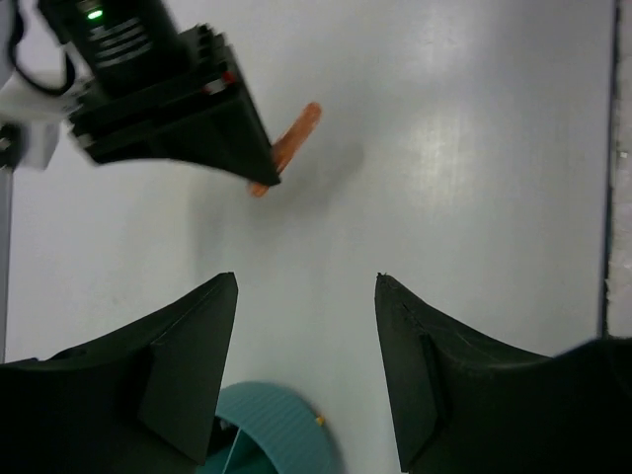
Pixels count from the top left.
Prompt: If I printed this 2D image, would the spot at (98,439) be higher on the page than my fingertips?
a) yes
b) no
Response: b

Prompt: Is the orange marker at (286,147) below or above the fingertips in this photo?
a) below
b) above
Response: b

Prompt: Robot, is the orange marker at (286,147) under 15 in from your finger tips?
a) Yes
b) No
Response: a

